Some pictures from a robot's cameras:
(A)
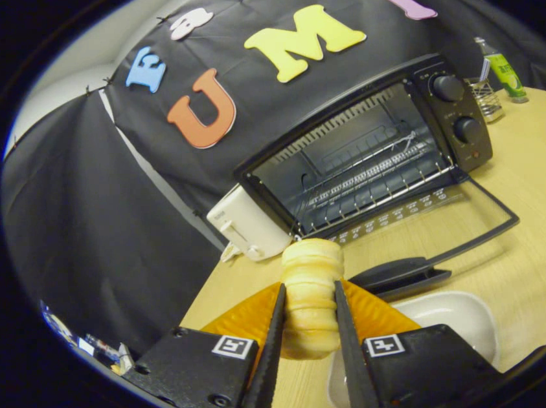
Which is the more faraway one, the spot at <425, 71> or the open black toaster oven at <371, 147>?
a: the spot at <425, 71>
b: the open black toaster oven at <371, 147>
b
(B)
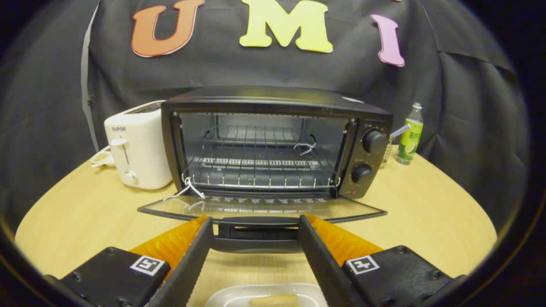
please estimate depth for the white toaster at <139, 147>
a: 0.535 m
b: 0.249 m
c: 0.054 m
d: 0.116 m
b
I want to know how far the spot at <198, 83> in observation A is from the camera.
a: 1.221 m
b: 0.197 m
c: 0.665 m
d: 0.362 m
c
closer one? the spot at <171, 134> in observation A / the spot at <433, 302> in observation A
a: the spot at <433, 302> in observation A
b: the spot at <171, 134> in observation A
a
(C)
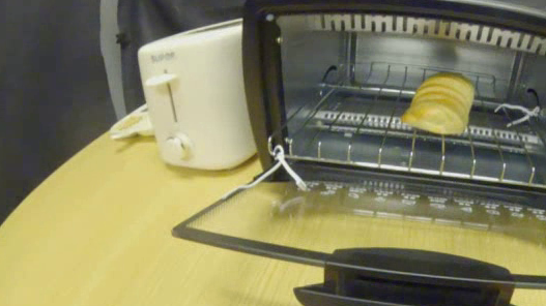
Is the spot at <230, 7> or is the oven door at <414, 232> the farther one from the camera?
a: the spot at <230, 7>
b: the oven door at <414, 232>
a
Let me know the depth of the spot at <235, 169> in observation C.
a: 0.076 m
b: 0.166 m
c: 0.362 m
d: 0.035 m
c
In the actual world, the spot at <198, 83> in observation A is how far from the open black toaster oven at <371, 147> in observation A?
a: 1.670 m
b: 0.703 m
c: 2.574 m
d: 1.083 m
b
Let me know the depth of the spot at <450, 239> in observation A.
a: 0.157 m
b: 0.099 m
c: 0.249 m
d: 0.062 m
a
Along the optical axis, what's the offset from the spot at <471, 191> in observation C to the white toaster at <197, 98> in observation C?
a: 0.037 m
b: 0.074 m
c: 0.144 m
b
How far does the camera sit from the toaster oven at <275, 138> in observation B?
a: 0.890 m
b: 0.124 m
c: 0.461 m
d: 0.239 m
c
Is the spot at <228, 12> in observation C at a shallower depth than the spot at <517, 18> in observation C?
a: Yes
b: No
b
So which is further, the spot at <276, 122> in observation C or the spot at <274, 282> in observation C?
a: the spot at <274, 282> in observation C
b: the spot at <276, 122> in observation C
b
